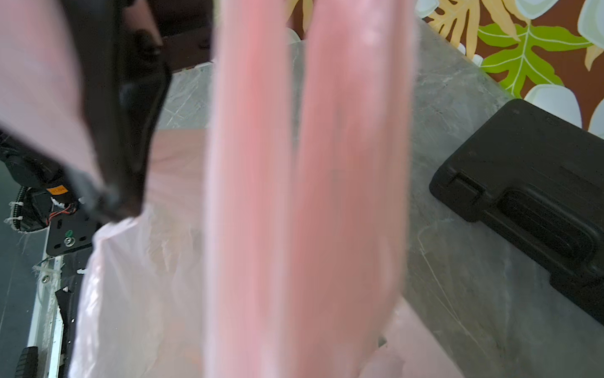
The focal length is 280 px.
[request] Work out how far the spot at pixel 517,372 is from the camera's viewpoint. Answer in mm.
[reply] 335 mm.
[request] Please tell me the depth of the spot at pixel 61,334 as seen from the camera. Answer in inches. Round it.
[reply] 12 in.
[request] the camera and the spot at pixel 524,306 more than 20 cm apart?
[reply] Yes.
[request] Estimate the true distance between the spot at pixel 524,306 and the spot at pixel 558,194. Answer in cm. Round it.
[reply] 13 cm.
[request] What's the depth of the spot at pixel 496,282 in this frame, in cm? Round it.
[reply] 38 cm.
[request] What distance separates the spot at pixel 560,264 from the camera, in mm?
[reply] 357 mm.
